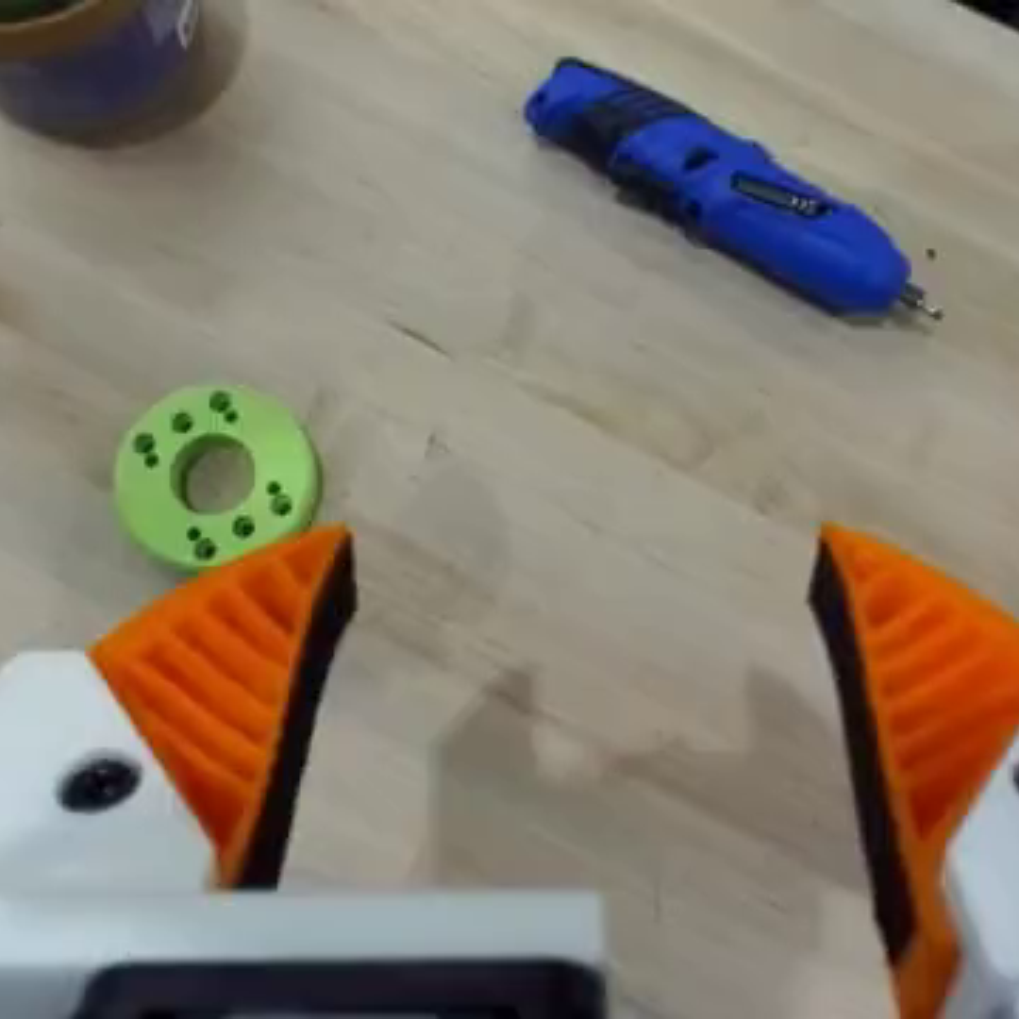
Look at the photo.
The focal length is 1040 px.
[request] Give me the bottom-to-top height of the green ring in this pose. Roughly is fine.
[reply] 0.02 metres
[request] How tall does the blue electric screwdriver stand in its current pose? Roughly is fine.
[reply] 0.04 metres
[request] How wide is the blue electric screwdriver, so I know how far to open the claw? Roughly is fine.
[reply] 0.05 metres
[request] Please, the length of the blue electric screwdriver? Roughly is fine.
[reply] 0.22 metres
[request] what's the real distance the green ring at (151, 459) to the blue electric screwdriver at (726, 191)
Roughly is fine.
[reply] 0.30 metres
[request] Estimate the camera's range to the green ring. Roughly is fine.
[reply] 0.48 metres
